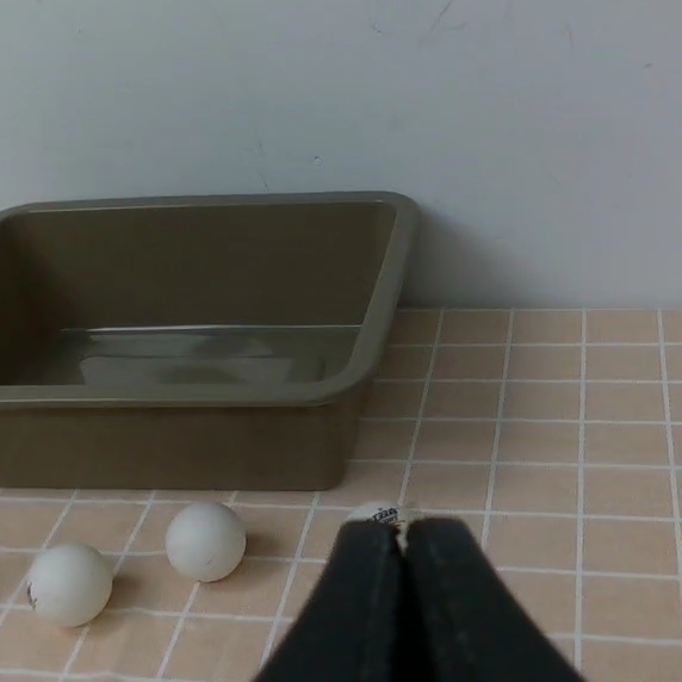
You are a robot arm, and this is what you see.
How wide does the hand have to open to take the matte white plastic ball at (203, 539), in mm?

39 millimeters

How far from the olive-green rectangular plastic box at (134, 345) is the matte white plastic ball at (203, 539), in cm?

25.2 centimeters

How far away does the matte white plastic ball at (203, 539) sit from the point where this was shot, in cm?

53.4 centimeters

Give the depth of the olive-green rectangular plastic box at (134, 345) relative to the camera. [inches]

29.7 inches

